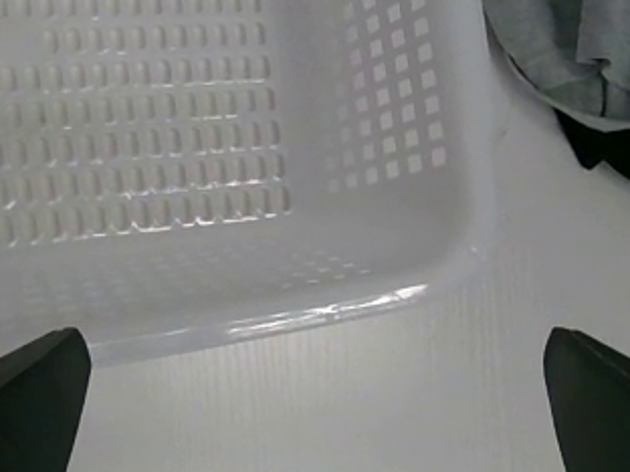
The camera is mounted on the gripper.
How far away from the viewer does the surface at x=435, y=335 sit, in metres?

0.404 metres

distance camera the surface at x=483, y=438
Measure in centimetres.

40.8 centimetres

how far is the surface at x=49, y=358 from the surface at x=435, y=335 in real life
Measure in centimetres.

29.4 centimetres

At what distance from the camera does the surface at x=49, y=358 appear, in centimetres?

13.1 centimetres

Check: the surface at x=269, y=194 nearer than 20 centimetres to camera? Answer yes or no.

No

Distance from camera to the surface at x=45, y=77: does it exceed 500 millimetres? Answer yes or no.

No

